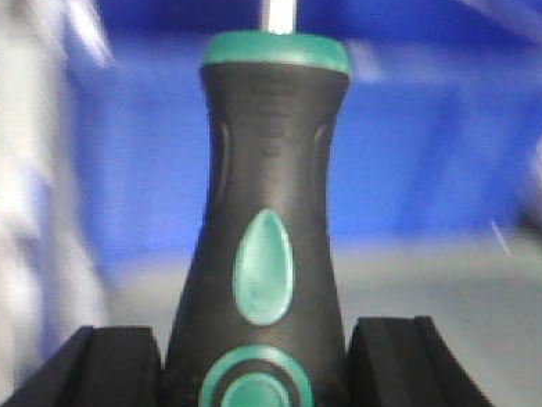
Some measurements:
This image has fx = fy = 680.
Operator: Would pixel <434, 363> be more than 0.23 meters from the camera in this shot?
Robot: Nope
Operator: Distance of pixel <261, 57> relative to pixel <302, 210>?
Robot: 0.024 meters
Operator: the depth at pixel <516, 325>?
Robot: 0.469 meters
Operator: Quick one: depth of pixel <86, 331>?
Robot: 0.108 meters
Operator: In the actual world, pixel <434, 363> is how far from pixel <516, 325>?
Robot: 0.400 meters
Operator: How far is pixel <204, 320> from where the picture was taken?
Robot: 0.101 meters
Operator: camera to pixel <380, 332> distance pls
Robot: 0.107 meters
